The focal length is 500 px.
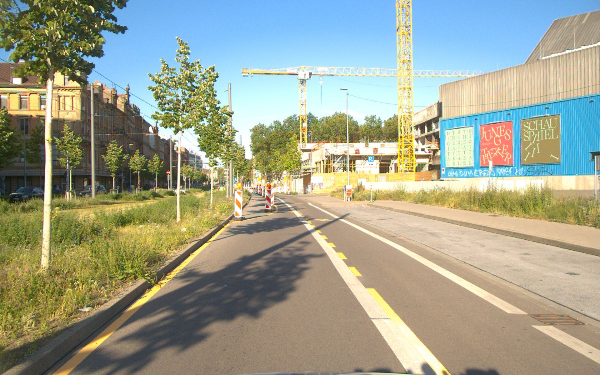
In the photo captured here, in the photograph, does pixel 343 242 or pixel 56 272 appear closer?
pixel 56 272

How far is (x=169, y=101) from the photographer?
17605 mm

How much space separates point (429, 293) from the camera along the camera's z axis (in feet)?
24.0

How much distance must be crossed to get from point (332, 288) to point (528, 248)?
20.7 feet

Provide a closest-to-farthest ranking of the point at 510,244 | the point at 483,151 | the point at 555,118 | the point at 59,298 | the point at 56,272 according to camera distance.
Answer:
the point at 59,298 < the point at 56,272 < the point at 510,244 < the point at 555,118 < the point at 483,151

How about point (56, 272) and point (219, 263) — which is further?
point (219, 263)

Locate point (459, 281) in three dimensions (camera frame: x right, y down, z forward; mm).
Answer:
(2532, 1517, 8282)

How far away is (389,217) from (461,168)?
122ft

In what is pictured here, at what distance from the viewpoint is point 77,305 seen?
562cm

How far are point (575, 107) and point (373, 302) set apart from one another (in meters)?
46.1

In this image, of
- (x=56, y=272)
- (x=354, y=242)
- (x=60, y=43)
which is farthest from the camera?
(x=354, y=242)

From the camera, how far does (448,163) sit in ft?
196

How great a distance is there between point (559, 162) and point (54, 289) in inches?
1934

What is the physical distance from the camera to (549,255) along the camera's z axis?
35.1 feet

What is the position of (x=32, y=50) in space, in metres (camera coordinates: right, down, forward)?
(-3.72, -1.74, 6.88)

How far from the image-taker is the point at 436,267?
31.8 ft

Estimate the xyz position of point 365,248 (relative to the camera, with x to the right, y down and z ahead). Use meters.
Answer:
(1.47, 1.48, 12.23)

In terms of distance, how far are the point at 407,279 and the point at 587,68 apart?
67.9m

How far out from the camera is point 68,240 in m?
10.1

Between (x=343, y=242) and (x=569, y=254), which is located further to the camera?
(x=343, y=242)

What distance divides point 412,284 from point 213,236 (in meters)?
7.70

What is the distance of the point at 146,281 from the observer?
7337 millimetres

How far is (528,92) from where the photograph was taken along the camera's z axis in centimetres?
7255
